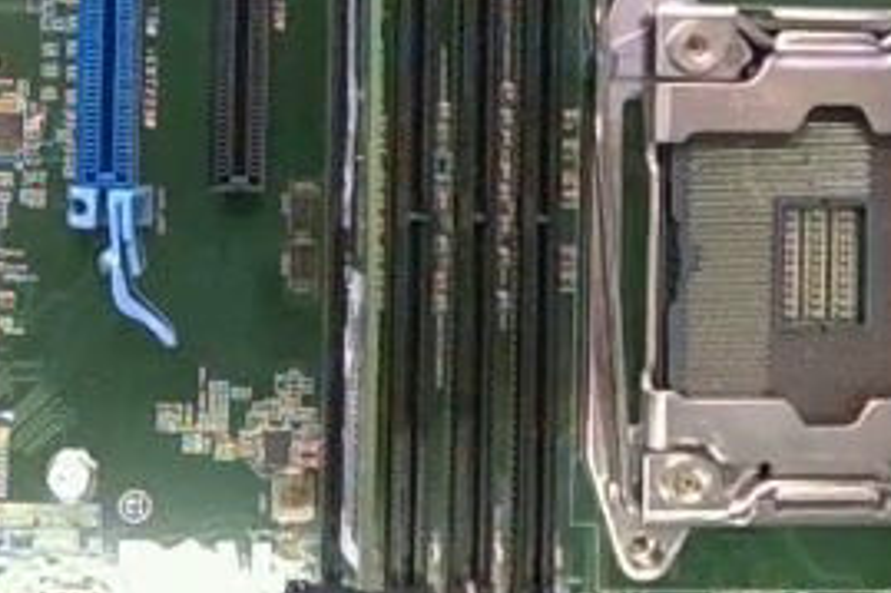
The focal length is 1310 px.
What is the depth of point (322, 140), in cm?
21.3
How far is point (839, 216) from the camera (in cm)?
21.4
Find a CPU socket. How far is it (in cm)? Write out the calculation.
Pixel: (823, 286)
Edge pixels: (833, 11), (833, 525)
Size in the image = 525 - 11 = 514 px
True size ~ 8.4 cm
Depth = focal length * true size / size in the image = 1310 * 8.4 / 514 = 21.4 cm
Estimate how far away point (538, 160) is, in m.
0.212
